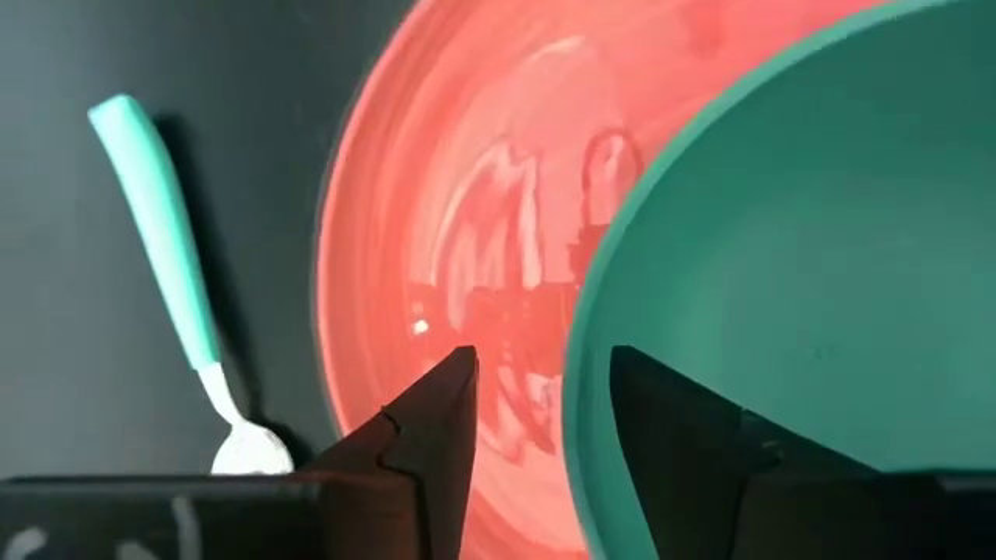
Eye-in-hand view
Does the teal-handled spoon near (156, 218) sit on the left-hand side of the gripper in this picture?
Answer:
yep
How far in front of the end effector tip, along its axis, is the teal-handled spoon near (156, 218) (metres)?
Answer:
around 0.083 m
